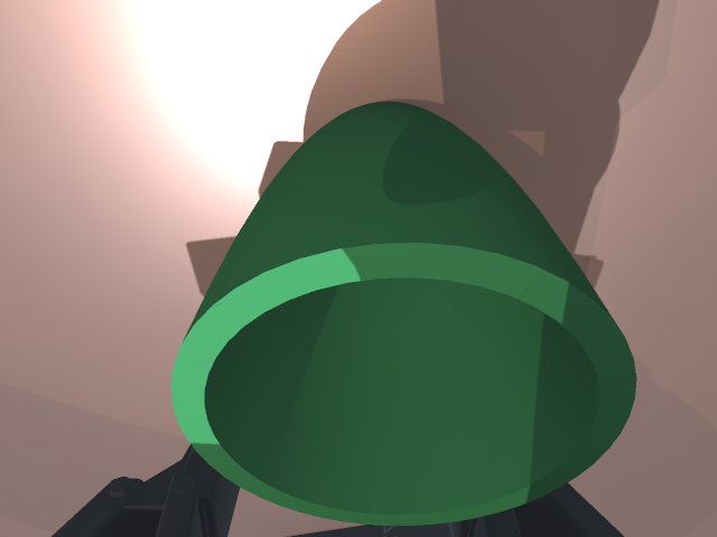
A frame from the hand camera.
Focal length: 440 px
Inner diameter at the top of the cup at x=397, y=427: 0.055 metres
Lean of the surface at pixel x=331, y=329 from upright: 6°
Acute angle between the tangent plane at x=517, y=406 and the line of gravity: 2°
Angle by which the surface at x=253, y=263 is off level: 89°
